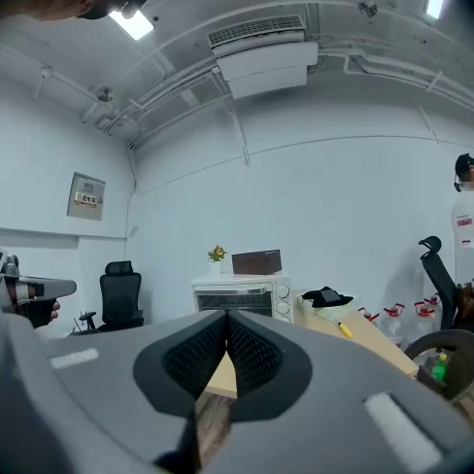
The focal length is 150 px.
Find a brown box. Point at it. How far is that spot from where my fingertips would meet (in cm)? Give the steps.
Where the fingertips would meet: pixel (221, 308), depth ≈ 10.7 cm
Brown box: pixel (264, 262), depth ≈ 58.7 cm
Ahead = object depth - fingertip depth = 58.7 - 10.7 = 48.0 cm
Right of the fingertips ≈ 14.5 cm
Down from the fingertips ≈ 4.2 cm
Distance = sqrt(ahead^2 + right^2 + down^2) = sqrt(48.0^2 + 14.5^2 + 4.2^2) = 50.3 cm
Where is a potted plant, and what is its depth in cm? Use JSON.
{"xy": [215, 257], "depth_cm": 76.8}
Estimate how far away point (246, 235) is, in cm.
138.3
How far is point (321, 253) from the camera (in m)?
1.155
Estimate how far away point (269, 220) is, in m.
1.320
